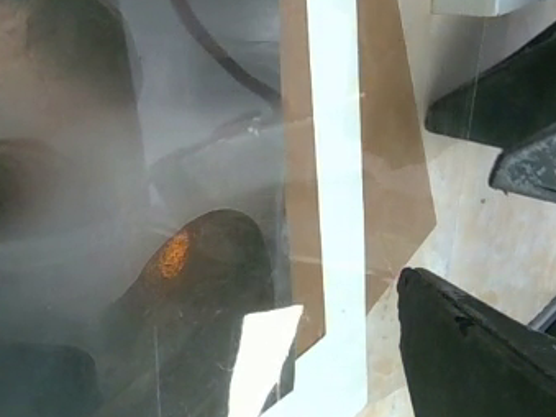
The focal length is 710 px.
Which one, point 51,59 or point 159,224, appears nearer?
point 51,59

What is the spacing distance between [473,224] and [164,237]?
208mm

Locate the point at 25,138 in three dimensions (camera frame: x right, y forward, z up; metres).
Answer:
(-0.055, 0.147, 0.015)

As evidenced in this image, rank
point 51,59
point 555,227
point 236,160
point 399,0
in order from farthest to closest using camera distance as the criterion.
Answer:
point 555,227 → point 399,0 → point 236,160 → point 51,59

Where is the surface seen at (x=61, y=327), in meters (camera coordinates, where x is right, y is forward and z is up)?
(-0.053, 0.167, -0.029)

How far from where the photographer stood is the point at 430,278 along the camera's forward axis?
144mm

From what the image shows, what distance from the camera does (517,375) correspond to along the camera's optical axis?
3.91 inches

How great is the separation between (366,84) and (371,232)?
5.7cm

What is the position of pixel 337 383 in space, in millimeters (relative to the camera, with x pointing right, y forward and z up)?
(22, 280, -67)

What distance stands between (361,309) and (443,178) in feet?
0.245

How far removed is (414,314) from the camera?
5.58 inches

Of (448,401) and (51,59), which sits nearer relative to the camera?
(448,401)

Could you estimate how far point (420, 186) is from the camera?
29.8cm

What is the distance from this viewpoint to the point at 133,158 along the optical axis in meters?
0.172

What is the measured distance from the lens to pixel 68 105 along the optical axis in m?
0.154

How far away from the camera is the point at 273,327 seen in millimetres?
237

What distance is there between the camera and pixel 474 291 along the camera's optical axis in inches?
14.73

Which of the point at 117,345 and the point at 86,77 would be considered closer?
the point at 86,77

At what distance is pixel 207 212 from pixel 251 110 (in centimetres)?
3.2

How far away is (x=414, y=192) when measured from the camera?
294mm

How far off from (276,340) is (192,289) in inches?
1.98

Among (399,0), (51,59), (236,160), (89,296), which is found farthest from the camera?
(399,0)

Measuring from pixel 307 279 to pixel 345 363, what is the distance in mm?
52
